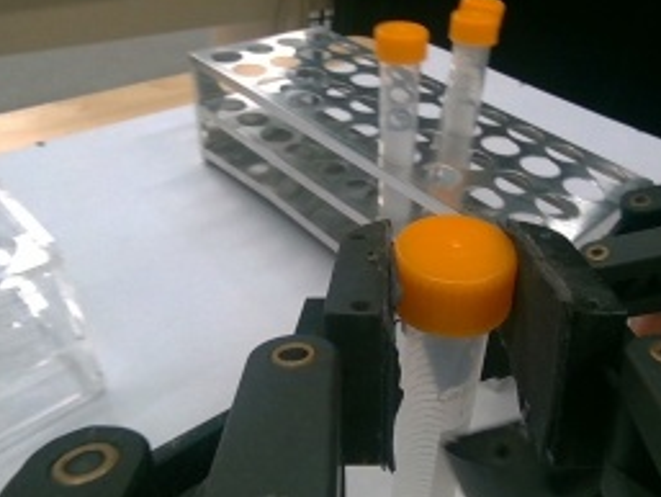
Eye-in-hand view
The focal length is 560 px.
1. If this image loads line by line from the bottom up, which of the orange-capped tube @ (464, 302) or the orange cap @ (399, 34) appears on screen first? Answer in JSON.
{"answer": "the orange-capped tube"}
2. If this were one lens of a stereo pair, which would show the larger disparity between left and right images: the orange-capped tube @ (464, 302) or the orange cap @ (399, 34)? Answer in JSON.
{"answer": "the orange-capped tube"}
